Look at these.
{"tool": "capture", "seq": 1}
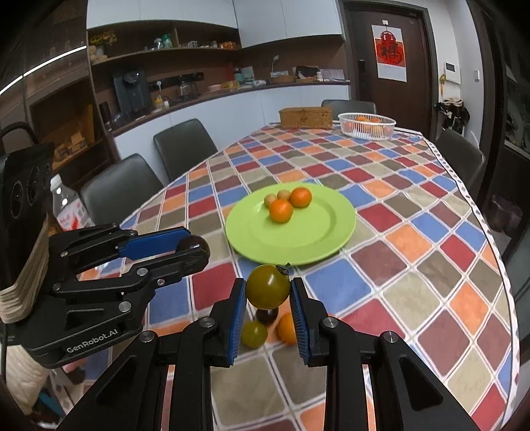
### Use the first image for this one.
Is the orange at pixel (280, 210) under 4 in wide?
yep

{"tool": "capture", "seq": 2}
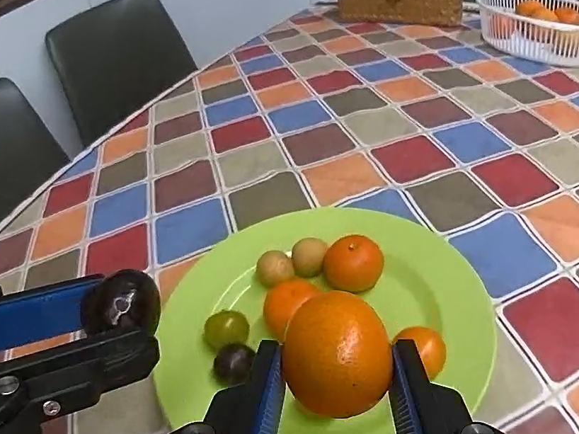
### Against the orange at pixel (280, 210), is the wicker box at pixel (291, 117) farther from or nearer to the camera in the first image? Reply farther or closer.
farther

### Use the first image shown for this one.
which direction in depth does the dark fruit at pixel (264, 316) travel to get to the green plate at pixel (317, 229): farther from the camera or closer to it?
farther

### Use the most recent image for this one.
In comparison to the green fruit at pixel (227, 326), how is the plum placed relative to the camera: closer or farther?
closer

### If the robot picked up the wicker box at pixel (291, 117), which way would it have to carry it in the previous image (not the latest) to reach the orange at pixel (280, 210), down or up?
down

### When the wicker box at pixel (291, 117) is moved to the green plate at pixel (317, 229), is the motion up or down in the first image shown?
down

